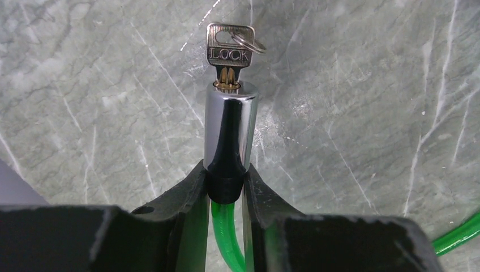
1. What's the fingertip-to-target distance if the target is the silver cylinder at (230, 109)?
Approx. 5.6 cm
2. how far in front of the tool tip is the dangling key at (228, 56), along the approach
Approx. 1.1 cm
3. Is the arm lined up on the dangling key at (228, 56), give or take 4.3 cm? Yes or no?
No
